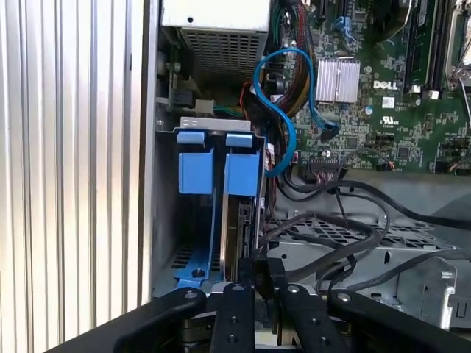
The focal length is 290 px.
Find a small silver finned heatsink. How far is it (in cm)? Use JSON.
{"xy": [337, 73], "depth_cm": 30.1}
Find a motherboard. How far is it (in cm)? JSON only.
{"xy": [421, 130], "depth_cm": 31.4}
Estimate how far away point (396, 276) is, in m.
0.244
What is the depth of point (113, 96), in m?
0.333
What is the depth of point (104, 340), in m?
0.082
